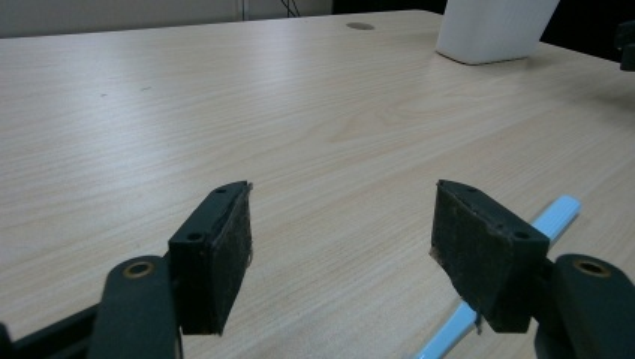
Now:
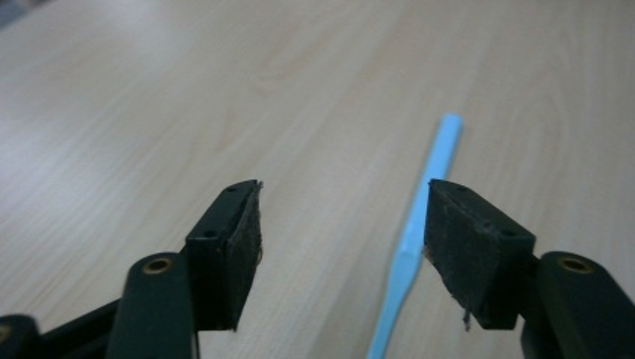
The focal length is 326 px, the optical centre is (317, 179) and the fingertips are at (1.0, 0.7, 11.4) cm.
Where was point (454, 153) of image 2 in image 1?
[561, 232]
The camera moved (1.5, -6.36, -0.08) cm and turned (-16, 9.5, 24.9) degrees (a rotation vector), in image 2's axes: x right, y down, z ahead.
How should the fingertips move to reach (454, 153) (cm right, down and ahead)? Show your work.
In image 1: (561, 232)
Lens distortion: small
With the camera's turn undone = (561, 232) rotated by (16, -9.5, -24.9) degrees = (474, 53)
Shift in y = 53 - 153 = -100 px
Pixels from centre = 53 - 179 = -126 px
Depth = (focal length * move down - pixels from centre * move ahead) / shift = (326 * (-6.36) - (-126) * (-0.08)) / (-100) = (-2073.36 - 10.08) / (-100) = -2083.44 / (-100) = 20.8 cm
Right of the camera = (x - centre x) * depth / focal length = (454 - 317) * 20.8 / 326 = 8.7 cm
Down from the camera = (y - centre y) * depth / focal length = (153 - 179) * 20.8 / 326 = -1.7 cm
From the fingertips = (right, down, depth) - fingertips = (8.7, -1.7, 20.8) - (1.0, 0.7, 11.4) = (7.7, -2.4, 9.4) cm
Between the fingers? no
